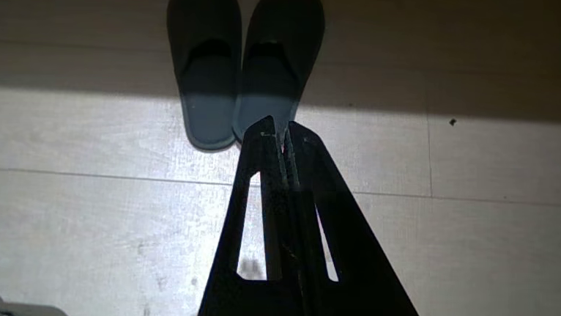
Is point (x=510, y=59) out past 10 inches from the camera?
yes

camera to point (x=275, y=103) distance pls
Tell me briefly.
26.2 inches from the camera.

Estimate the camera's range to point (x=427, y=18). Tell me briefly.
29.5 inches, roughly.

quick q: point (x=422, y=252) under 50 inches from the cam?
yes

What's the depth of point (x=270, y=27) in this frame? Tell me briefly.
Point (x=270, y=27) sits about 26.2 inches away.

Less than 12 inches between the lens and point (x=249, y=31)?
no

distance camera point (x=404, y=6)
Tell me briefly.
The depth is 29.6 inches.

